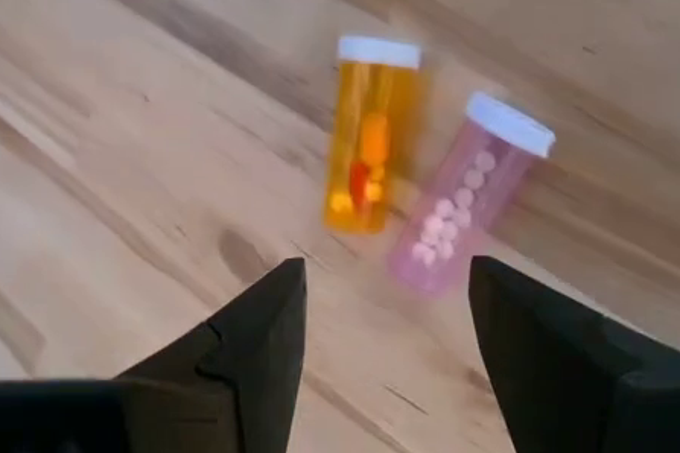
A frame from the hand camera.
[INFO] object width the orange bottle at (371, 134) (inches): 1.2
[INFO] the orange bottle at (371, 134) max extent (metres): 0.067
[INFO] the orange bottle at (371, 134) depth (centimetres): 16.7
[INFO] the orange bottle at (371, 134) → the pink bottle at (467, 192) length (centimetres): 3.7
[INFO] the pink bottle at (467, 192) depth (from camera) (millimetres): 163
